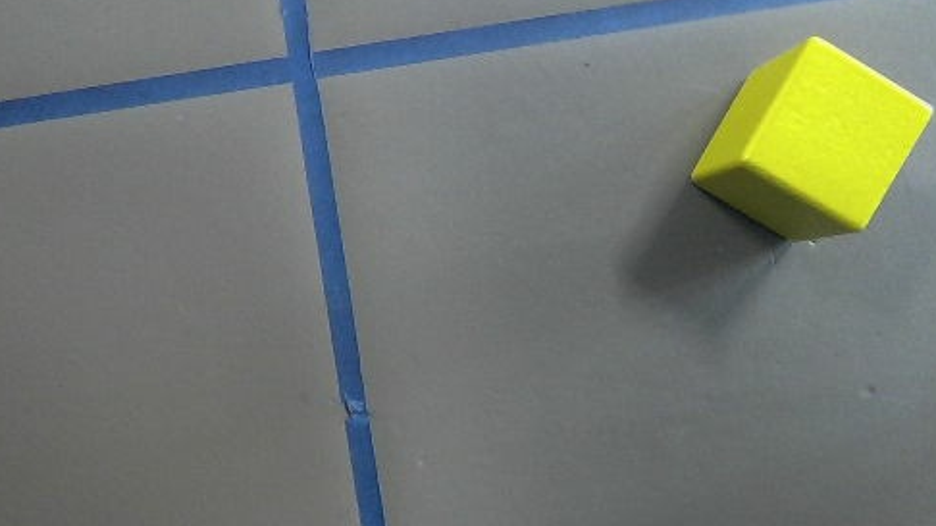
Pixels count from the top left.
the yellow block at (813, 141) grasp width = 6.3 cm.
